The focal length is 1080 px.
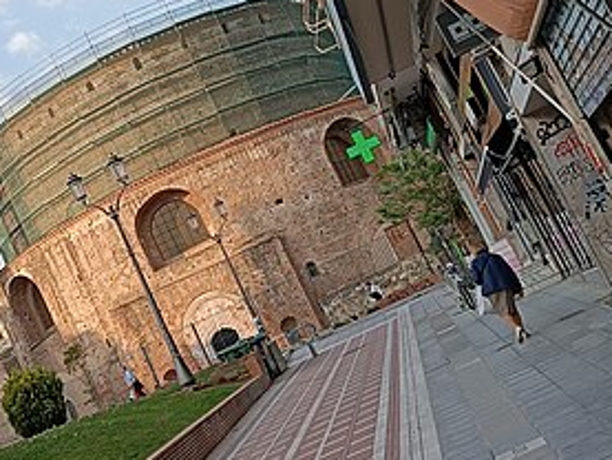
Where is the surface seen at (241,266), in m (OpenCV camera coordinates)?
(-2.87, 1.61, 48.28)

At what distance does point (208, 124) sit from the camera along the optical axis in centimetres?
5222

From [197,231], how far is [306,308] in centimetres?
613

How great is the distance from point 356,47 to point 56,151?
134 feet

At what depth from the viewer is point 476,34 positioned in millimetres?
13582

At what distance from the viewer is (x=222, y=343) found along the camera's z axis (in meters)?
48.7

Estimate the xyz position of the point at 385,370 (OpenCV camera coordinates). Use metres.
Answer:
(1.18, 2.18, 17.56)

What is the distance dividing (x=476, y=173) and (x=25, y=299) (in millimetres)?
35570

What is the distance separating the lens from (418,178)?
127ft

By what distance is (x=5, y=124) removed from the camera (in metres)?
55.6

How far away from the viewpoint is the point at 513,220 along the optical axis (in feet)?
87.7

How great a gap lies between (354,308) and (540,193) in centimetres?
2505

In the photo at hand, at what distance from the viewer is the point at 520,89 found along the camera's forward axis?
47.7 feet

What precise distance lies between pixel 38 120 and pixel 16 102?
70.2 inches

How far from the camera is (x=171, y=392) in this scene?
25794 mm

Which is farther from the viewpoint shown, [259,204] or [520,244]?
[259,204]

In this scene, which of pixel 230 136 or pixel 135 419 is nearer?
pixel 135 419

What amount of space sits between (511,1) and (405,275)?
125 ft

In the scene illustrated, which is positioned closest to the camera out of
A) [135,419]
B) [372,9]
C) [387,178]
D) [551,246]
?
[372,9]

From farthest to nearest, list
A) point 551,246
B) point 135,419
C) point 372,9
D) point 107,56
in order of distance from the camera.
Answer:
point 107,56 → point 551,246 → point 135,419 → point 372,9

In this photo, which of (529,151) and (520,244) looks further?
(520,244)

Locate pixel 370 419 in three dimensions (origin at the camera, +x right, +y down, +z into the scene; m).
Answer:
(0.66, 2.05, 12.24)

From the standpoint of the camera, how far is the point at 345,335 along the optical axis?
34.9m
